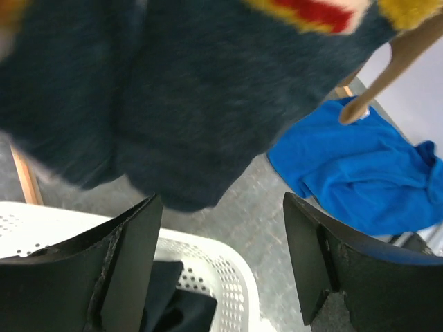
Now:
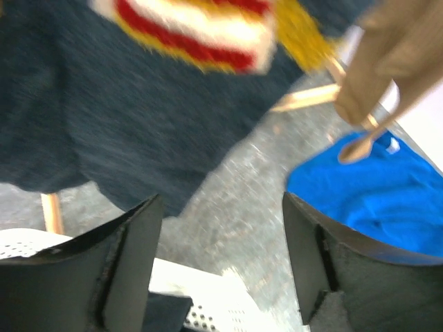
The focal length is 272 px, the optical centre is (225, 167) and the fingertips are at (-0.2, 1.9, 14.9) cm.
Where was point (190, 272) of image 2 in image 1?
[179, 237]
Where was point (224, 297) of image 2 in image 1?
[214, 258]
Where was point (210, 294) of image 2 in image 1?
[199, 257]
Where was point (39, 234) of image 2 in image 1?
[20, 208]
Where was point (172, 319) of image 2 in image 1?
[165, 283]
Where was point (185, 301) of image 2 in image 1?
[177, 266]
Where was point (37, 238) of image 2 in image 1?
[17, 211]
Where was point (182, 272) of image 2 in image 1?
[172, 238]
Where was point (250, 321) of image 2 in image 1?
[239, 280]
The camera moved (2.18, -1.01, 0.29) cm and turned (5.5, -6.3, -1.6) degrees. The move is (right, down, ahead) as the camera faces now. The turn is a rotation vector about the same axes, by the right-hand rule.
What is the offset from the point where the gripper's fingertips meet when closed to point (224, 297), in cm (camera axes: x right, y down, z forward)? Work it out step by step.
Same point in image 1: (214, 258)
Lens distortion: small
Without the rotation = (214, 258) rotated by (-5.5, 6.3, 1.6) degrees = (241, 288)
Parallax in x = 241 − 224 = 17 px
Pixels from centre = 241 − 225 = 16 px
Depth = (focal length × move right − pixels from centre × move ahead) / parallax = (272 × 2.18 − 16 × 0.29) / 17 = (592.96 − 4.64) / 17 = 588.32 / 17 = 34.6 cm
Right of the camera ≈ -0.1 cm
Down from the camera ≈ 16.7 cm
Offset = (right, down, depth) − fingertips = (-0.1, 16.7, 34.6) − (-0.2, 1.9, 14.9) = (0.1, 14.8, 19.7) cm
Would closing now pinch that exact spot? no
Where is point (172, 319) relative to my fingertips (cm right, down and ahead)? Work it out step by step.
Same point in image 1: (165, 283)
Lens distortion: small
Without the rotation = (165, 283) rotated by (-5.5, 6.3, 1.6) degrees = (190, 311)
Parallax in x = 190 − 172 = 18 px
Pixels from centre = 190 − 225 = -35 px
Depth = (focal length × move right − pixels from centre × move ahead) / parallax = (272 × 2.18 − (-35) × 0.29) / 18 = (592.96 − (-10.15)) / 18 = 603.11 / 18 = 33.5 cm
Right of the camera ≈ -6.7 cm
Down from the camera ≈ 19.1 cm
Offset = (right, down, depth) − fingertips = (-6.7, 19.1, 33.5) − (-0.2, 1.9, 14.9) = (-6.5, 17.2, 18.6) cm
Would closing now pinch that exact spot? no
